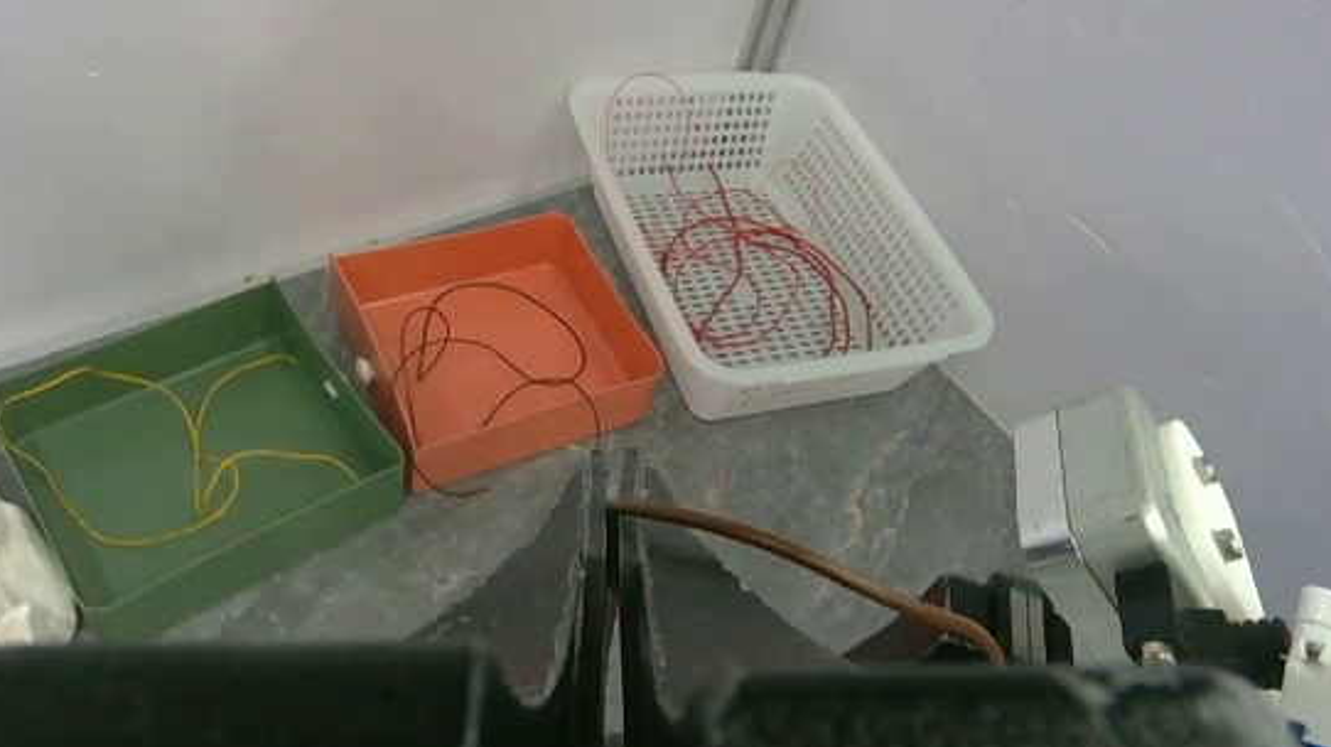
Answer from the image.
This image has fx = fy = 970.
[request] Would the green tray at <114, 443> survive a crop that discards the right half of the image? Return JSON.
[reply] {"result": "yes"}
[request] If you guide a person sharing the camera's view toward the green tray at <114, 443> by clock directions, with 12 straight ahead, is it closer to 9 o'clock or 3 o'clock? Return JSON.
[reply] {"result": "9 o'clock"}
